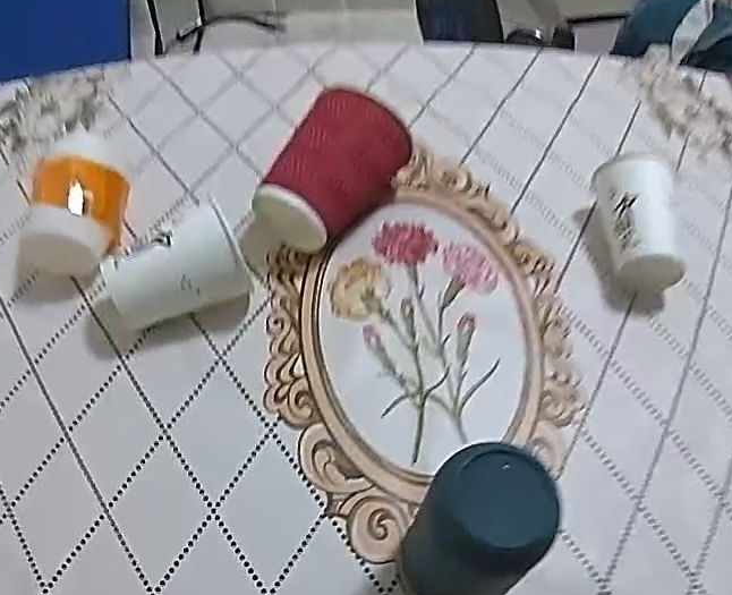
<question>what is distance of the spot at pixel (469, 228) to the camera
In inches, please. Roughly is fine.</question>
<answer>21 inches</answer>
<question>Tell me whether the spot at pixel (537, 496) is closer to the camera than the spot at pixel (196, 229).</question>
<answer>yes</answer>
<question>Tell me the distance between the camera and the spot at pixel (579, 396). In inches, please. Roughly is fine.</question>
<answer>18 inches</answer>
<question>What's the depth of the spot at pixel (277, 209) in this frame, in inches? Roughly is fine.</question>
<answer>19 inches</answer>
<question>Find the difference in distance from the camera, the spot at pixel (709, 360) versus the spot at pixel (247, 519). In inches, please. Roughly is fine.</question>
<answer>4 inches</answer>
